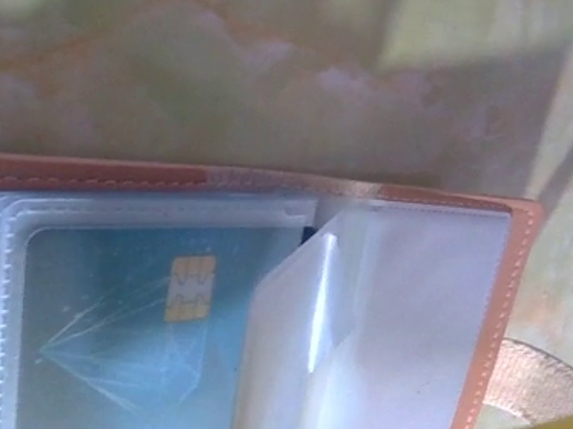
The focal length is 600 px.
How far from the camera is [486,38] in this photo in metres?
0.15

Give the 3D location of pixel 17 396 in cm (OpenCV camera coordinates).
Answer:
(-3.8, 2.6, 8.0)

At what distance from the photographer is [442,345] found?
0.15 meters

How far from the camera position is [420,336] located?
14.6 centimetres

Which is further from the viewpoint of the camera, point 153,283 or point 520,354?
point 520,354

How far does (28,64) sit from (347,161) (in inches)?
2.77

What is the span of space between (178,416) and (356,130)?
0.07 meters

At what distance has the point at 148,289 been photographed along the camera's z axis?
90 mm

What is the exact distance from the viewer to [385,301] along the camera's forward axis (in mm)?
134

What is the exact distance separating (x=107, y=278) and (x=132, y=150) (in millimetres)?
23

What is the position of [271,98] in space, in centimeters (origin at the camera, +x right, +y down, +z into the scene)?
(-0.3, -2.1, 11.4)

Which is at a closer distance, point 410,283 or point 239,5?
point 239,5

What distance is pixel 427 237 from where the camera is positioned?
0.447 ft

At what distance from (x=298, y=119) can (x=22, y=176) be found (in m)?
0.06

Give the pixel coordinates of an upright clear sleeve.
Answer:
[275,367]

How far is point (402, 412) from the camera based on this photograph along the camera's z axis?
0.494 feet

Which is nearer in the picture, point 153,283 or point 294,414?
point 153,283

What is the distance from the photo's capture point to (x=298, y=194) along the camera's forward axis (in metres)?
0.11
